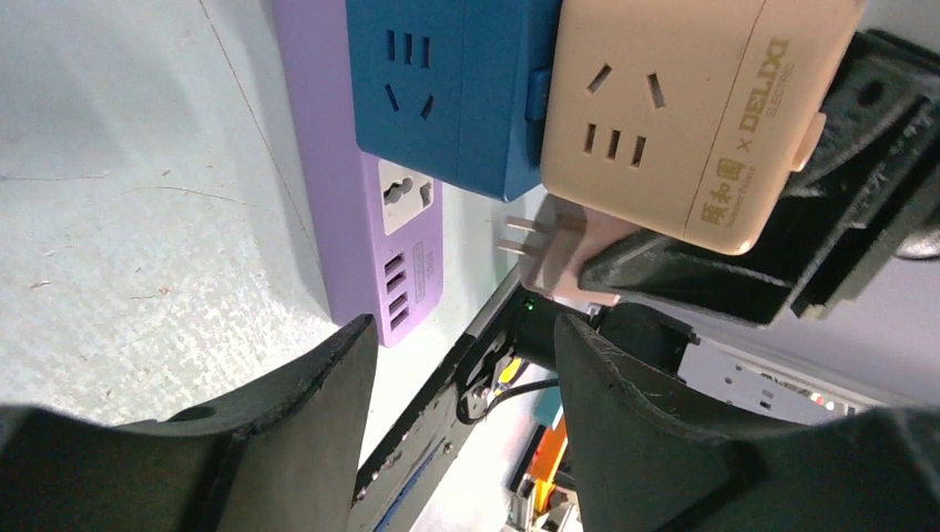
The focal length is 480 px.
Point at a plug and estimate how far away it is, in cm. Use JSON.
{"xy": [693, 78], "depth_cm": 9.9}
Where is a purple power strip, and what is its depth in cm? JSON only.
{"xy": [382, 270], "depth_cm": 19.3}
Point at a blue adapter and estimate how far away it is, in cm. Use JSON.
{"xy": [448, 55], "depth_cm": 12.1}
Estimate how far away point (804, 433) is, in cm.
4.2
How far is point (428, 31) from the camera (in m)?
0.121
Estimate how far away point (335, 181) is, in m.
0.171
